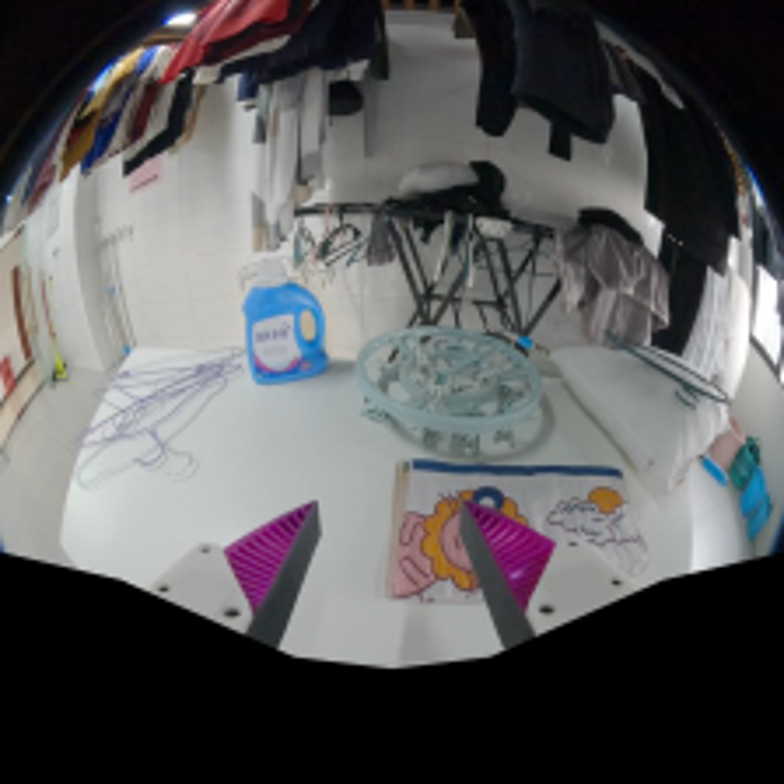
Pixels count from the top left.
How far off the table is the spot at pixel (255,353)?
Relative to the table, the height of the spot at pixel (255,353) is 6.3 cm.
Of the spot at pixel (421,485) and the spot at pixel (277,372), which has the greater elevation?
Of the spot at pixel (421,485) and the spot at pixel (277,372), the spot at pixel (277,372) is higher.
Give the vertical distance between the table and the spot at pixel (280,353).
Relative to the table, the height of the spot at pixel (280,353) is 5.8 cm.
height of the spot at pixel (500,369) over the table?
The spot at pixel (500,369) is 5.6 cm above the table.
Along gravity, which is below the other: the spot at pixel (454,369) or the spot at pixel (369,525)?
Of the spot at pixel (454,369) and the spot at pixel (369,525), the spot at pixel (369,525) is lower.
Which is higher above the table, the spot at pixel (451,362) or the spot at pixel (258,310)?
Of the spot at pixel (451,362) and the spot at pixel (258,310), the spot at pixel (258,310) is higher.
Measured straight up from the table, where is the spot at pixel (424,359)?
Relative to the table, the height of the spot at pixel (424,359) is 4.6 cm.
